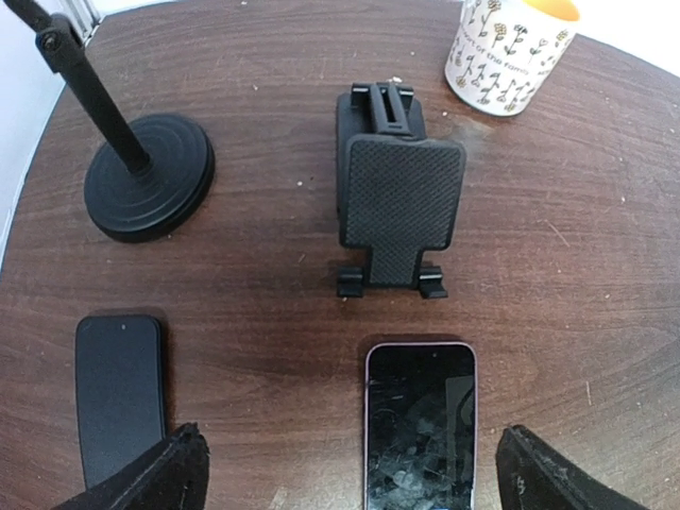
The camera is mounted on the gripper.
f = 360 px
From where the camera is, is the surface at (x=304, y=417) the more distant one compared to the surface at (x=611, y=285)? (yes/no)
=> no
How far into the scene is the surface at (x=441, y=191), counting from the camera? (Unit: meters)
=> In camera coordinates, the surface at (x=441, y=191) has a depth of 0.195 m.
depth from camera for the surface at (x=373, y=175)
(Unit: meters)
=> From where the picture was taken, the surface at (x=373, y=175) is about 0.188 m away.
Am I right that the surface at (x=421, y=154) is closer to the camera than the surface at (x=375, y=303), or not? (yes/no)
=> yes
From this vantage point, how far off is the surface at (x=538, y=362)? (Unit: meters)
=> The range from the camera to the surface at (x=538, y=362) is 0.226 m.
